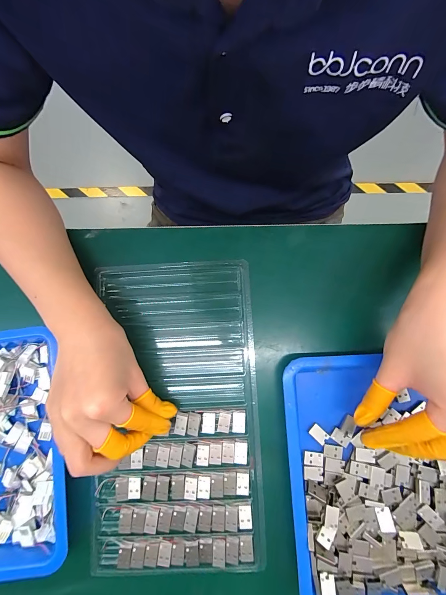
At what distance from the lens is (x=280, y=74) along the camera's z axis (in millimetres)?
192

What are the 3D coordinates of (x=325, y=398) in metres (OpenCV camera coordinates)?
(0.103, 0.100, 0.266)

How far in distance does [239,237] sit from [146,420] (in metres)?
0.20

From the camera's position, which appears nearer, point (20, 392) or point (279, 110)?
point (279, 110)

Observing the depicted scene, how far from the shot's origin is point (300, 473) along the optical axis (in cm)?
23.9

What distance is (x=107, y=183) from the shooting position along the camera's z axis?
43.67 inches

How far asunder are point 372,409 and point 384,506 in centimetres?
10.3

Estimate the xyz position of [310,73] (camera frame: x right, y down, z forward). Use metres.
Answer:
(0.064, -0.162, 0.193)

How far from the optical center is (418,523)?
24.0cm

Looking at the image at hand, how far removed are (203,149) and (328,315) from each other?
0.715 ft

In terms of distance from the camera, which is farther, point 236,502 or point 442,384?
point 236,502

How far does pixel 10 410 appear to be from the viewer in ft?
0.87

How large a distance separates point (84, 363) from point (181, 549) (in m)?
0.20

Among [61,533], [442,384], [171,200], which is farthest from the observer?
[171,200]

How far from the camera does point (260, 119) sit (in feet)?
0.75

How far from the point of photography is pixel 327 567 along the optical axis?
0.23 metres

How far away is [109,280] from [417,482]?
0.36 m

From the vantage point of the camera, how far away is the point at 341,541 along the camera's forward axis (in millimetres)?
237

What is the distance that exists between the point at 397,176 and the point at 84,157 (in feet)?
4.07

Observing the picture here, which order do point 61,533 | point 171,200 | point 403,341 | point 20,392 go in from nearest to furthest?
point 403,341
point 61,533
point 20,392
point 171,200

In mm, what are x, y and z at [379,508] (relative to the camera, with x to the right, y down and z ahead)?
(142, 191, 241)

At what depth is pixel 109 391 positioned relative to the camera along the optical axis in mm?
197

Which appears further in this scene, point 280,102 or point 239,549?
point 239,549
